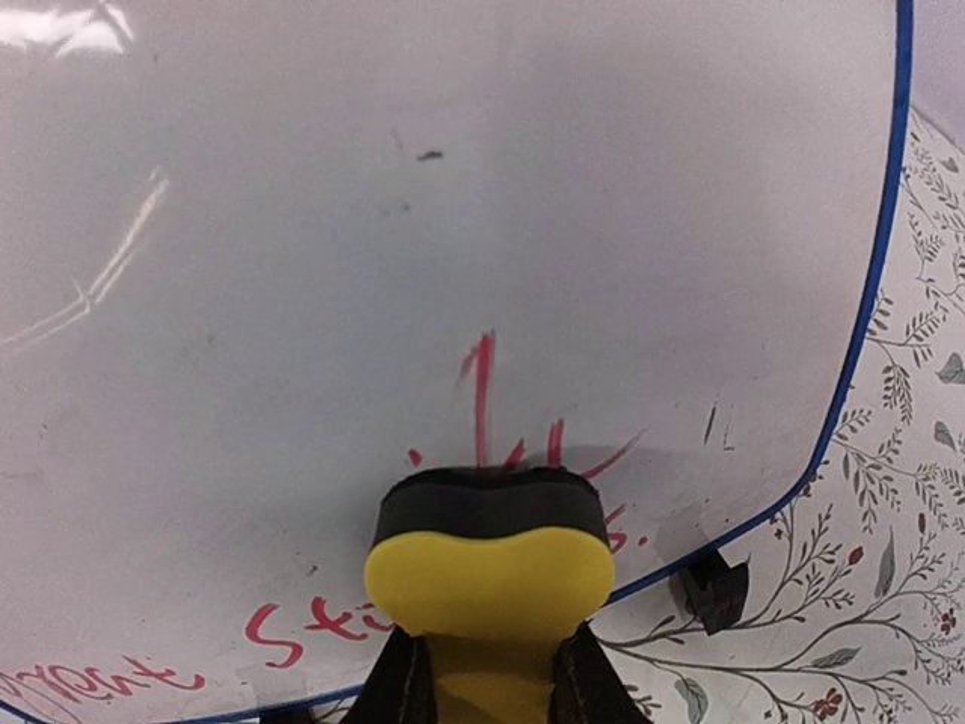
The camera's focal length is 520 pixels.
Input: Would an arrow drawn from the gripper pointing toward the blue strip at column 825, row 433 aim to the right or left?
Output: right
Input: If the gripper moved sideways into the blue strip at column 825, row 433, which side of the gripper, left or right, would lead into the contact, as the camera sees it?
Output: right
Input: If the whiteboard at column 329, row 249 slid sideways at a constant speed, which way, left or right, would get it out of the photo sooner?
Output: left
